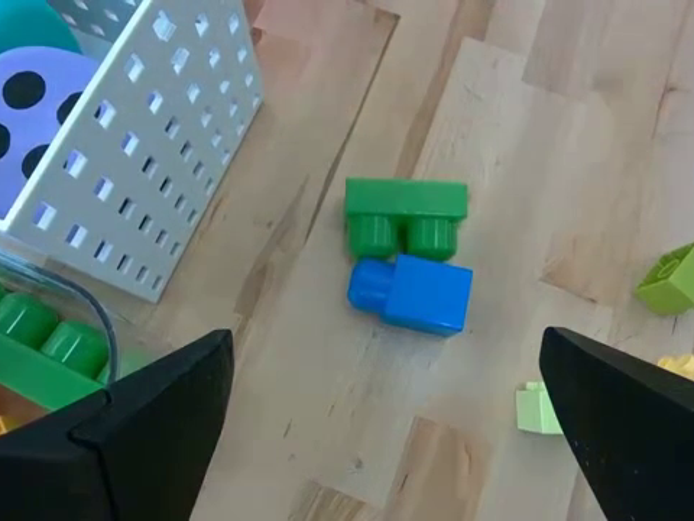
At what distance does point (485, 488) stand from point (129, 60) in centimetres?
24.5

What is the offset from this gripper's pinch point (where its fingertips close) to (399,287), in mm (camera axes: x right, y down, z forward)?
(15, -7, 121)

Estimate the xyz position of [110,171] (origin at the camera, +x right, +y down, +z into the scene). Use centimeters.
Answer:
(-8.8, -3.3, 17.3)

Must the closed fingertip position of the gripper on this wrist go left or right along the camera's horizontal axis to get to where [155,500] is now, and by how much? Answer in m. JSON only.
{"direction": "left", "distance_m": 0.041}

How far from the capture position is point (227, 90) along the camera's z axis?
23.9cm

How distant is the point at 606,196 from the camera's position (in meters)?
0.278

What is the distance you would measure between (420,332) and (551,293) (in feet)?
0.257

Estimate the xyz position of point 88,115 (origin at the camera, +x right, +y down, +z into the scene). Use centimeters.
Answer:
(-8.4, -4.7, 15.2)

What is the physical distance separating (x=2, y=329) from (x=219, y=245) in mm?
109

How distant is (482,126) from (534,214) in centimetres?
6.4

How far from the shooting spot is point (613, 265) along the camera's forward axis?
26.7cm

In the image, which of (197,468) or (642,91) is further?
(642,91)

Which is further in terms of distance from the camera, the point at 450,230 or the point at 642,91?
the point at 642,91

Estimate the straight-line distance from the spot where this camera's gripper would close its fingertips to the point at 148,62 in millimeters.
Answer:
139

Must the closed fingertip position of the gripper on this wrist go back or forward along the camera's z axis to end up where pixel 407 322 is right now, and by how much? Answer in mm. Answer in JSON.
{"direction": "forward", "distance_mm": 122}

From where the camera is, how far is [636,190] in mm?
280

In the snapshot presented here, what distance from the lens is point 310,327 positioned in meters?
0.254

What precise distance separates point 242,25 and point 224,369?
0.189m

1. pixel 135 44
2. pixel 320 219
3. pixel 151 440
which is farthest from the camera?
pixel 320 219

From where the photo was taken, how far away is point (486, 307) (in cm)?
25.9

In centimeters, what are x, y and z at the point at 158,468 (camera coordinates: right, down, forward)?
(-3.0, 3.3, 7.3)

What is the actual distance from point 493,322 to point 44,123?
23.3 centimetres

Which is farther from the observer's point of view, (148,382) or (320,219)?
(320,219)

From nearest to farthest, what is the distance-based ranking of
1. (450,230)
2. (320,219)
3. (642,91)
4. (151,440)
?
(151,440), (450,230), (320,219), (642,91)

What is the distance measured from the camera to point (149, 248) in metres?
0.223

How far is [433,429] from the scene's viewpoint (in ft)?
0.792

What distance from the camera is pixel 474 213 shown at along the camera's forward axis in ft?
0.898
